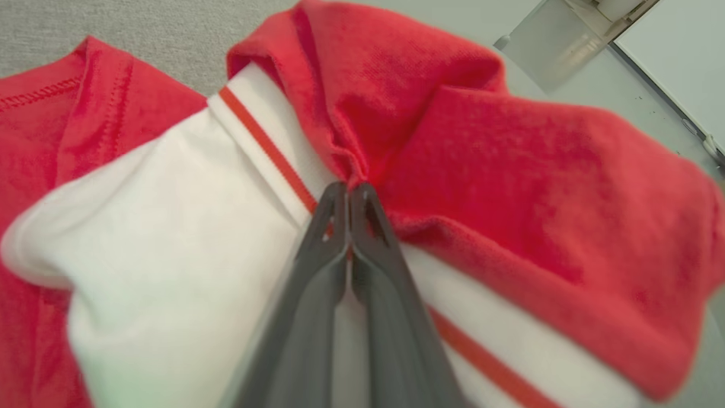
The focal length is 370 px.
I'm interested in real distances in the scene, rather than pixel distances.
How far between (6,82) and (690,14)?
4.279 metres

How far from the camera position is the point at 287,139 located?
106 millimetres

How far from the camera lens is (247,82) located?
0.109m

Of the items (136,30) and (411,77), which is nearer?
(411,77)

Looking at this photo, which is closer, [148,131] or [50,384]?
[50,384]

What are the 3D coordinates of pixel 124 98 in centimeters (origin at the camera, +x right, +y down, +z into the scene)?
(-8.9, -3.9, 13.0)

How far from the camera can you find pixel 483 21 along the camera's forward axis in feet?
3.092

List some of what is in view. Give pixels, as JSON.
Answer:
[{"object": "garment", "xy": [504, 162]}]

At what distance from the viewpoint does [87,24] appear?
15.8cm

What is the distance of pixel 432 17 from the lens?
84.2 centimetres

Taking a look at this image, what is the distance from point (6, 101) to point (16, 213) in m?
0.052

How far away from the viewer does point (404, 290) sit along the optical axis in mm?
74

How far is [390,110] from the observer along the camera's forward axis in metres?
0.108

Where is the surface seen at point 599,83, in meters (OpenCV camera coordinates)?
(1.567, -0.797, 2.490)

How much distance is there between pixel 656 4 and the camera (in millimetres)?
3125

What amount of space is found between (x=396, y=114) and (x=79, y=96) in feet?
0.362

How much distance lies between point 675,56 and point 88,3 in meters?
4.190

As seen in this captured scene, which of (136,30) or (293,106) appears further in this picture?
(136,30)
